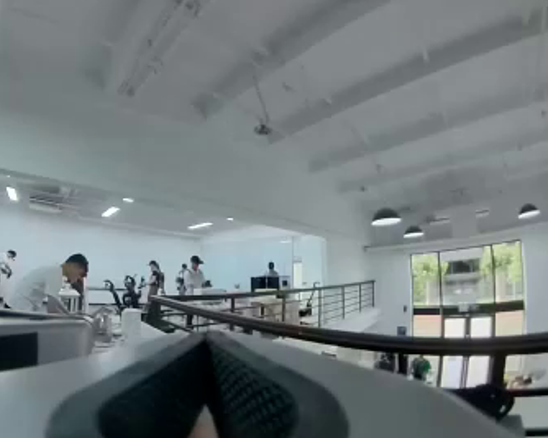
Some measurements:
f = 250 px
Measured from the camera, is the surface at (x=328, y=132) farther than the surface at (x=219, y=199)? Yes
Tell me how far it is between the surface at (x=219, y=199) and the surface at (x=276, y=91). Use meters. No need to be exact. Leave out the unit. 1.8
Depth of the surface at (x=411, y=155) from the viewer? Use meters. No need to be exact. Leave out the unit. 5.1
Find the distance between the surface at (x=20, y=110) and the camera. Use meters. No need to be exact. Leave out the unit. 1.5
